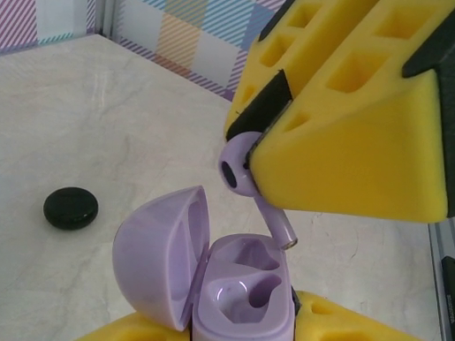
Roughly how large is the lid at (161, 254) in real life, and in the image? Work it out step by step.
Real span ≈ 2.7 cm
Edges: (161, 197), (161, 322)
Span in pixels = 322 - 197 = 125 px
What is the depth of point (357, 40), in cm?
6.9
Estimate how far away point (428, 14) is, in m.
0.062
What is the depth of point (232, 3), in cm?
64.8
